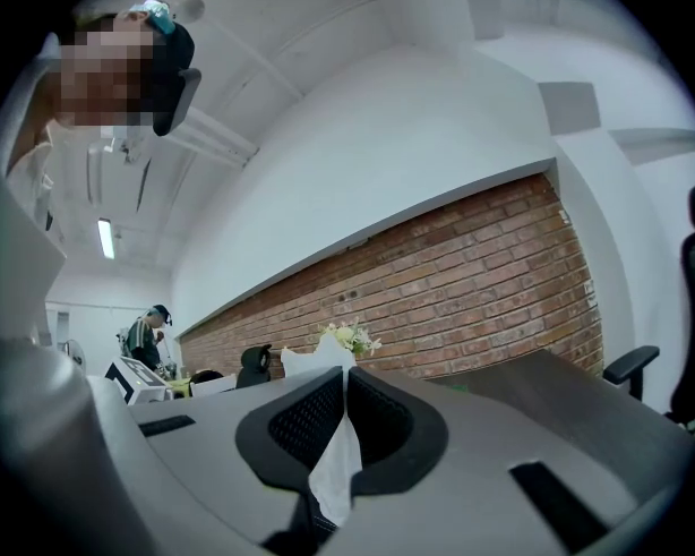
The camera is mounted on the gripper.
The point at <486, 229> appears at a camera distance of 57.2 cm.
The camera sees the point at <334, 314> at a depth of 87.0 cm.
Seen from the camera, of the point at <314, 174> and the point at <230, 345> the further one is the point at <230, 345>.
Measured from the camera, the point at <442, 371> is 58.8 cm away.
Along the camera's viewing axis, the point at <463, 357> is 55.8 cm out.
